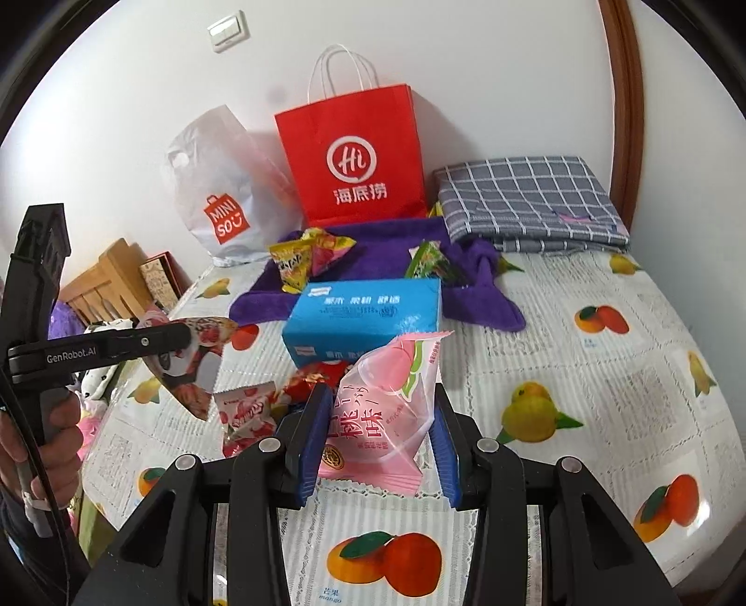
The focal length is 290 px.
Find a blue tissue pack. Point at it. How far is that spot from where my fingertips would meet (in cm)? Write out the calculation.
Where the fingertips would meet: at (381, 396), depth ≈ 12.9 cm
Blue tissue pack: at (338, 320), depth ≈ 27.3 cm
Forward = object depth - fingertip depth = 27.3 - 12.9 = 14.4 cm
Right of the fingertips ≈ -4.0 cm
Down from the fingertips ≈ -3.3 cm
Straight-line distance = √(forward² + right² + down²) = √(14.4² + (-4.0)² + (-3.3)²) = 15.3 cm
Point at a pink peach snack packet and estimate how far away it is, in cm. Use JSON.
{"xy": [384, 404], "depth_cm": 10.2}
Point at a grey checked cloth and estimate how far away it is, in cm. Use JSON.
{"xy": [537, 203], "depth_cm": 42.7}
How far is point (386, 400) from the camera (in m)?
0.103
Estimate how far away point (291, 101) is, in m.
0.441
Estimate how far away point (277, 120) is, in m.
0.384
